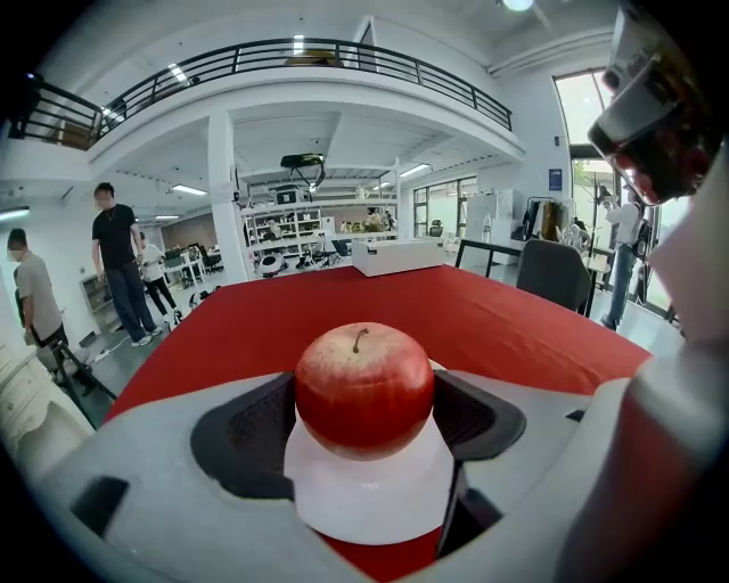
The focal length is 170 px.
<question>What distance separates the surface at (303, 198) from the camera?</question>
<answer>In camera coordinates, the surface at (303, 198) has a depth of 199.8 centimeters.</answer>
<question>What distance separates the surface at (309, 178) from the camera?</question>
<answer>In camera coordinates, the surface at (309, 178) has a depth of 203.6 centimeters.</answer>
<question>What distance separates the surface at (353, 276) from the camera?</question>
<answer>In camera coordinates, the surface at (353, 276) has a depth of 45.1 centimeters.</answer>
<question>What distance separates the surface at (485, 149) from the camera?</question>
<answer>In camera coordinates, the surface at (485, 149) has a depth of 275.7 centimeters.</answer>
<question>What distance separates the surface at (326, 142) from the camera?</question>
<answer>In camera coordinates, the surface at (326, 142) has a depth of 278.3 centimeters.</answer>
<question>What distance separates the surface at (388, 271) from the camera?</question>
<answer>In camera coordinates, the surface at (388, 271) has a depth of 44.0 centimeters.</answer>
